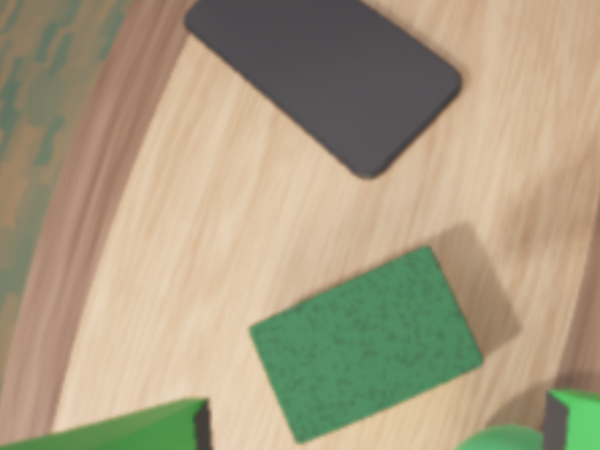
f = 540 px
Does the camera see the phone at (324,58) at a greater distance than the sponge at (365,345)?
=> yes
what is distance between the sponge at (365,345) and the phone at (324,58)
=> 5.9 inches
Camera-to-surface at (346,82) range?
=> 10.6 inches
